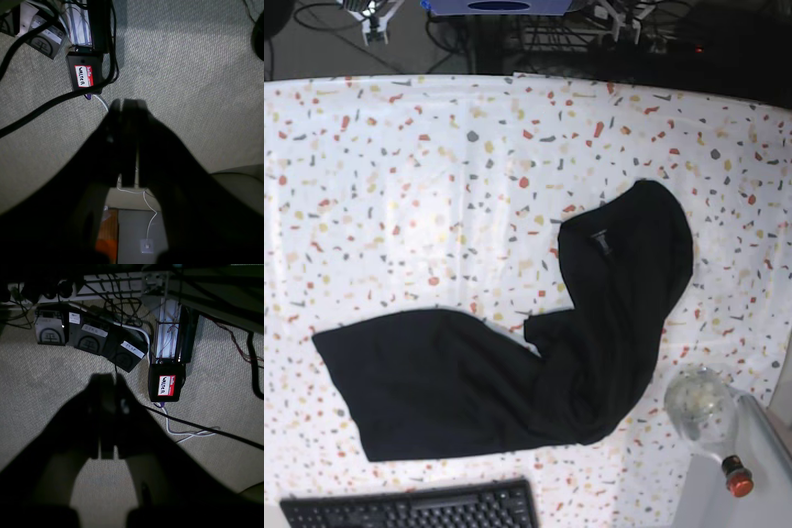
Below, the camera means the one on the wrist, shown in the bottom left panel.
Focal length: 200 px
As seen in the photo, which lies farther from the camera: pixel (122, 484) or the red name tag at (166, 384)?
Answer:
pixel (122, 484)
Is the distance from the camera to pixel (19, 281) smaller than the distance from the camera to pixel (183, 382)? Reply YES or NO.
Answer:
YES
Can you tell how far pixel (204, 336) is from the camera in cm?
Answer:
72.1 centimeters
